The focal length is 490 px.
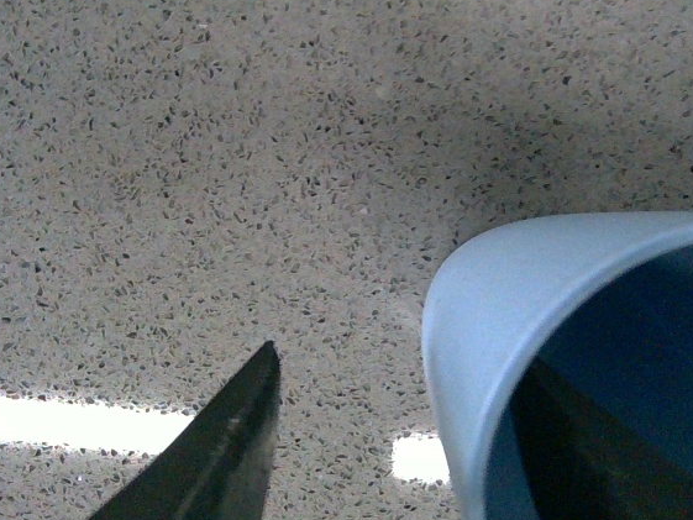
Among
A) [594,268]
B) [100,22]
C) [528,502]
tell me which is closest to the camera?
[594,268]

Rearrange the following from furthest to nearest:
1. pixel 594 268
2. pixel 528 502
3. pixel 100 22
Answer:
pixel 100 22 > pixel 528 502 > pixel 594 268

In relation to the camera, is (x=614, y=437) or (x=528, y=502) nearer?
(x=614, y=437)

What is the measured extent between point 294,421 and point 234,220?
7.3cm

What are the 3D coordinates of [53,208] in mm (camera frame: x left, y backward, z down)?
(98, -163, -17)

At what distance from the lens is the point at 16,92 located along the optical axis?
159mm

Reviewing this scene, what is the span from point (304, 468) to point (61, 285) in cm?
10.6

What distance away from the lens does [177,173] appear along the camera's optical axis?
0.162 meters

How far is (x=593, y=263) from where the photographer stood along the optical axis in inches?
2.62

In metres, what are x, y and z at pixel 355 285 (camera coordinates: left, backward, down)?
(-0.003, -0.166, 0.009)

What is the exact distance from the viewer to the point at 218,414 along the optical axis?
0.076 metres

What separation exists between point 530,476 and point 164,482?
6.2 cm

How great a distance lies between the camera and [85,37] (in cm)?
15.7

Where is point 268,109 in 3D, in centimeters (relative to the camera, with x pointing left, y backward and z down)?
(2.5, -16.0, -4.9)

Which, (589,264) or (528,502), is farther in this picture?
(528,502)

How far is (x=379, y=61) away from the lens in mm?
158

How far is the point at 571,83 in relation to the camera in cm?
16.0

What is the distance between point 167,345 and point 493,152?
128 millimetres

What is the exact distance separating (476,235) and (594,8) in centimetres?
8.2

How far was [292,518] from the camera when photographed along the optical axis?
0.179 metres

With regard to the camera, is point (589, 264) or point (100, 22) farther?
point (100, 22)

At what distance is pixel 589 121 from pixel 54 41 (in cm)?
17.6

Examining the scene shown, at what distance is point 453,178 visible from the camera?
163 millimetres
